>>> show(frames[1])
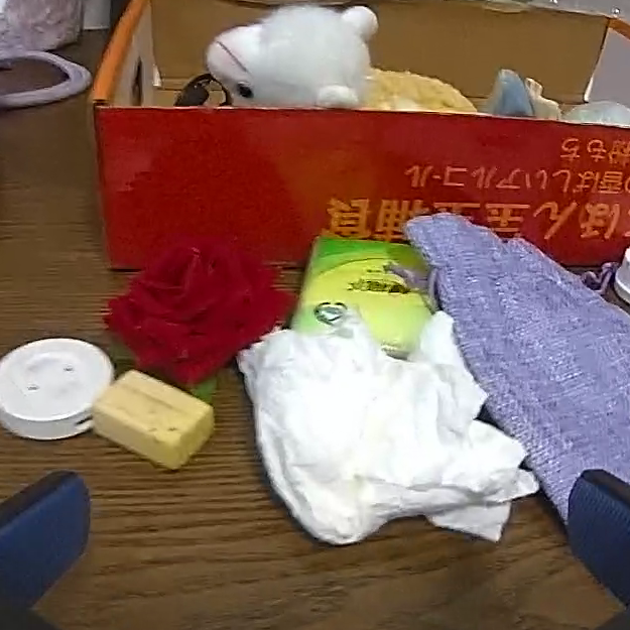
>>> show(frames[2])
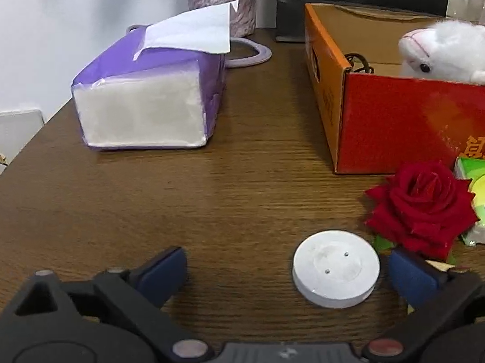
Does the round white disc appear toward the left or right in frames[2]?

right

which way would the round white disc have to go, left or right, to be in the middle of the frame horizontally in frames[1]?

right

